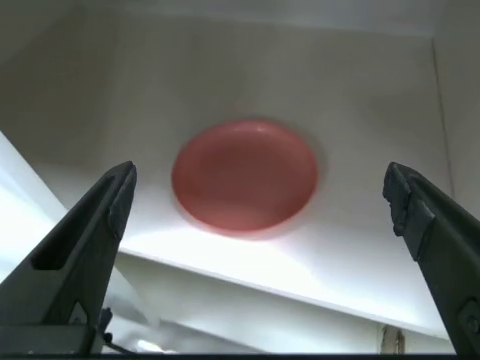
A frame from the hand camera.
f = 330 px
Is the width of the red plate above 370 mm? True or false? False
